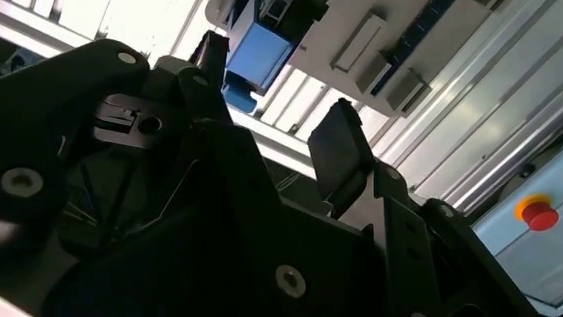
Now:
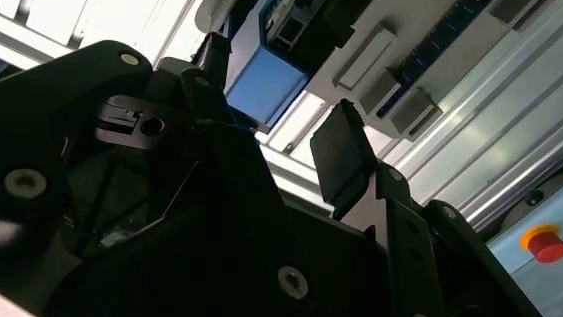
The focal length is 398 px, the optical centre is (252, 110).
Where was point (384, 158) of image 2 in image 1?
[382, 138]
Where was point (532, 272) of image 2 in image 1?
[529, 243]
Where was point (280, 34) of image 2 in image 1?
[269, 11]
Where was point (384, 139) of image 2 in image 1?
[381, 119]
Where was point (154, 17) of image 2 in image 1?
[169, 12]
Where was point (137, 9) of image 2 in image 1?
[154, 5]
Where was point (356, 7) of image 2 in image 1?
out of view
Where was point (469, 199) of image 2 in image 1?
[466, 175]
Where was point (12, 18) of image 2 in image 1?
[47, 17]
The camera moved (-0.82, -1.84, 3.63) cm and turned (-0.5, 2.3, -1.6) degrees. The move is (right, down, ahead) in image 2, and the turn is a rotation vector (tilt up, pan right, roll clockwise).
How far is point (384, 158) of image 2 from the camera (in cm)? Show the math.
Match in image 1: (382, 138)
Lens distortion: small
Without the rotation = (382, 138) rotated by (0.5, -2.3, 1.6) degrees = (364, 138)
Parallax in x = 364 - 384 = -20 px
Pixels from centre = 364 - 252 = 112 px
Depth = (focal length * move right - pixels from centre * move ahead) / parallax = (398 * (-0.82) - 112 * 3.63) / (-20) = (-326.36 - 406.56) / (-20) = -732.92 / (-20) = 36.6 cm
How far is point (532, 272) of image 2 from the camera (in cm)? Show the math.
Match in image 1: (529, 243)
Lens distortion: small
Without the rotation = (529, 243) rotated by (0.5, -2.3, 1.6) degrees = (502, 243)
Parallax in x = 502 - 532 = -30 px
Pixels from centre = 502 - 252 = 250 px
Depth = (focal length * move right - pixels from centre * move ahead) / parallax = (398 * (-0.82) - 250 * 3.63) / (-30) = (-326.36 - 907.5) / (-30) = -1233.86 / (-30) = 41.1 cm
